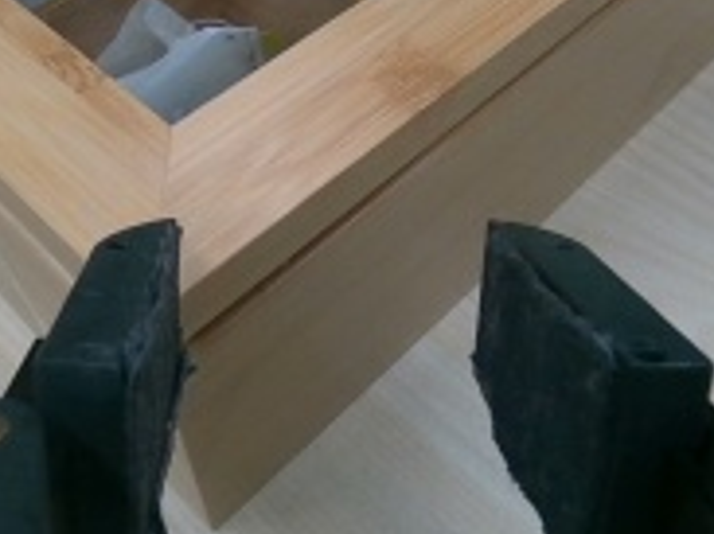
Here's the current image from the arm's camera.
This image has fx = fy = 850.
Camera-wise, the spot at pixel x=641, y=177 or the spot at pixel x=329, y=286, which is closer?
the spot at pixel x=329, y=286

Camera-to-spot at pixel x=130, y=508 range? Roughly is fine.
69 millimeters

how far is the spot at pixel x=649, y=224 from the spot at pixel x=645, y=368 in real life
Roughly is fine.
170 millimeters

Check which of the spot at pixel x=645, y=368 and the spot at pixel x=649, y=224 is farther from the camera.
the spot at pixel x=649, y=224

